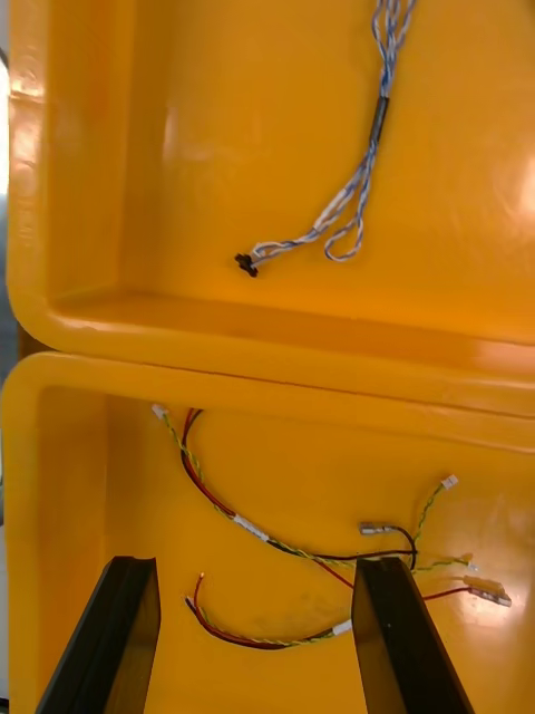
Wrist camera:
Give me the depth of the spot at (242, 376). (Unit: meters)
Approximately 0.176 meters.
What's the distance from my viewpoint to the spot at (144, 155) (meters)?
0.220 meters from the camera.
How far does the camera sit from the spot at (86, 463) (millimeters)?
It's 240 millimeters away.
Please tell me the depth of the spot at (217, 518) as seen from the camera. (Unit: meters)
Roughly 0.262 meters from the viewpoint.
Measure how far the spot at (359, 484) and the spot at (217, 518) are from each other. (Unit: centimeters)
8.6 centimeters or so.
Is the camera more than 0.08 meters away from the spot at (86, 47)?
yep
